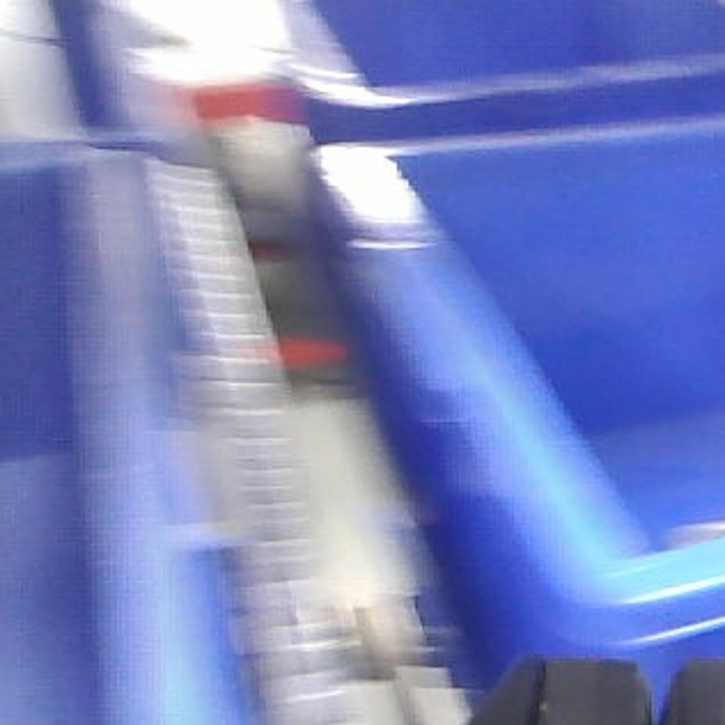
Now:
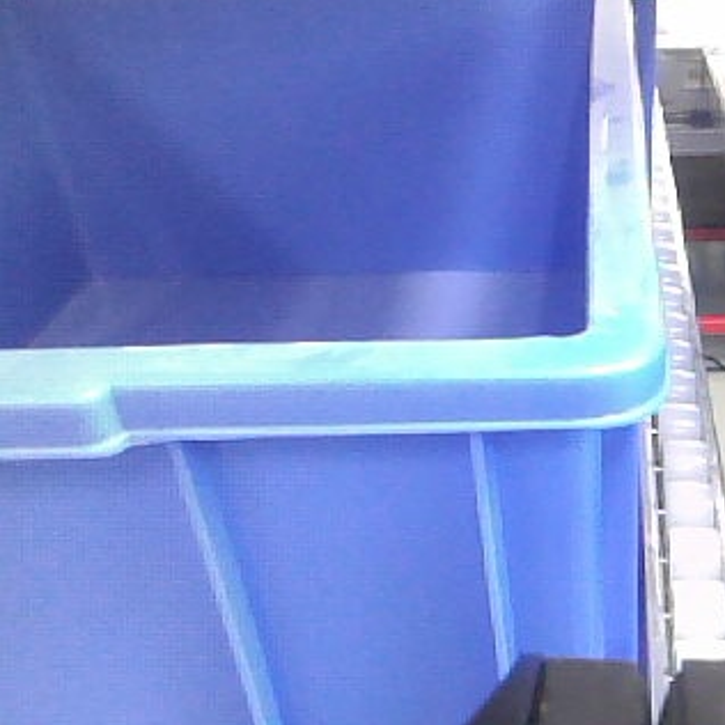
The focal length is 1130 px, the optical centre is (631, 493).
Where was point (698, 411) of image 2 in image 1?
[296, 597]
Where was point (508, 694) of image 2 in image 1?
on the gripper
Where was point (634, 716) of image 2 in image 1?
on the gripper
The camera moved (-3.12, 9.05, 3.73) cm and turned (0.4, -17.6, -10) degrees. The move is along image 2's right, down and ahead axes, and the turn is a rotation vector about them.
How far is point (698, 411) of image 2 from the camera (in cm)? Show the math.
In image 1: (296, 597)
Lens distortion: small
With the camera's turn undone = (296, 597) rotated by (-0.4, 17.6, 10) degrees = (638, 573)
Disparity in y = 573 - 411 = 162 px
Pixels from centre = 573 - 493 = 80 px
Depth = (focal length × move down - pixels from centre × move ahead) / disparity = (1130 × 9.05 - 80 × 3.73) / 162 = (10226.5 - 298.4) / 162 = 9928.1 / 162 = 61.3 cm
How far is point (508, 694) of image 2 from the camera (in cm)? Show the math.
In image 1: it moves with the camera, so can't triangulate
Depth by eye ≈ 10.6 cm
